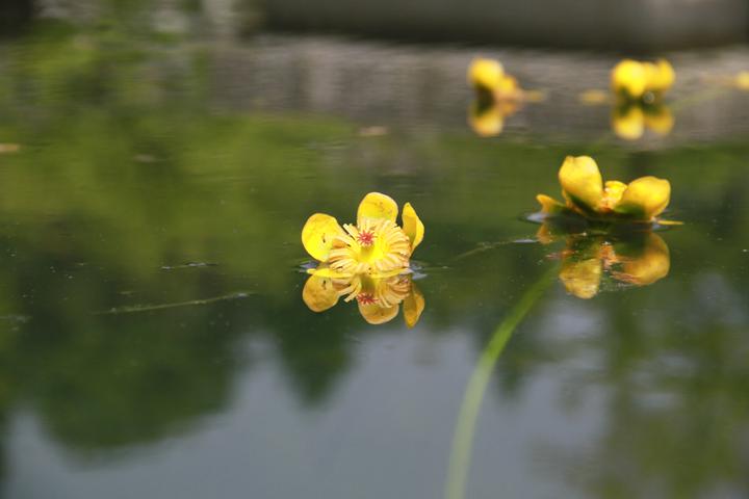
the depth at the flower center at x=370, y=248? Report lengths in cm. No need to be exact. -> About 67 cm.
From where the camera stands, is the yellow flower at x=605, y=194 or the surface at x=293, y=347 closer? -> The surface at x=293, y=347.
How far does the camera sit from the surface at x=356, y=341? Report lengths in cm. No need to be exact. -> About 62 cm.
